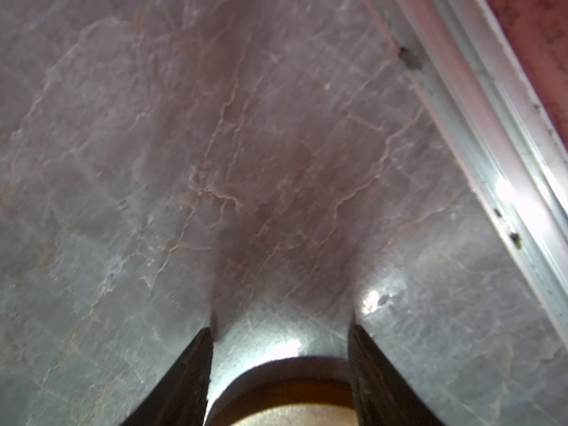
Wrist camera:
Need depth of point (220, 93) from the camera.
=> 83 mm.
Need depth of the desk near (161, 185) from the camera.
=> 89 mm.
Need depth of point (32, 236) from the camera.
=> 94 mm.
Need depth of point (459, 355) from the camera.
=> 98 mm.
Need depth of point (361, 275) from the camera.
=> 93 mm.
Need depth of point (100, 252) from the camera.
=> 95 mm.
